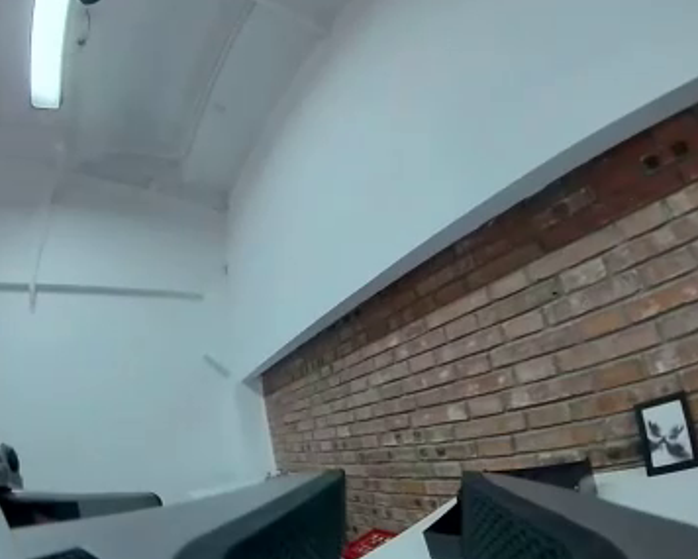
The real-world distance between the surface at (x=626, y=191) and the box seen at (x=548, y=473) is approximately 63.8 cm.
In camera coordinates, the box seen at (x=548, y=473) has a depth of 39.7 cm.
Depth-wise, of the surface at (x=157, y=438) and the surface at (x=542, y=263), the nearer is the surface at (x=542, y=263).
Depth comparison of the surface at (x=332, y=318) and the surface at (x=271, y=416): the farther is the surface at (x=271, y=416).
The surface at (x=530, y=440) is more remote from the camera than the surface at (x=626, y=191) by 8.3 cm.
